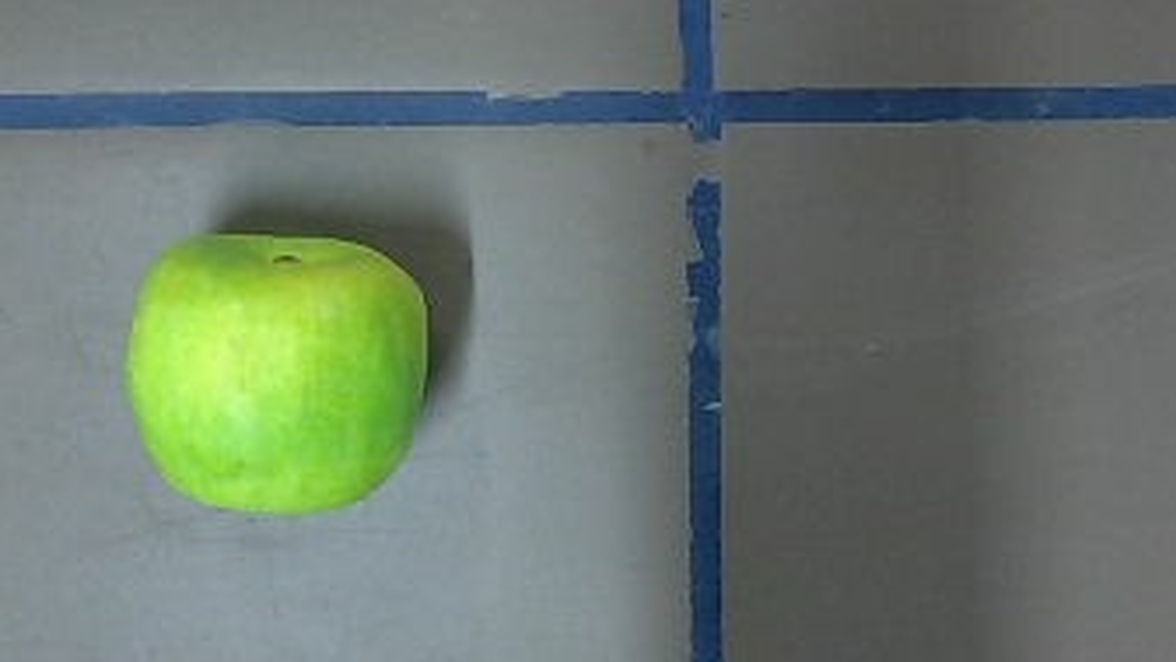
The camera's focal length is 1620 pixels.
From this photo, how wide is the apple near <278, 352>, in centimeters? I'd estimate 7.6 cm.
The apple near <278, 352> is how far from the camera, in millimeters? About 412 mm.
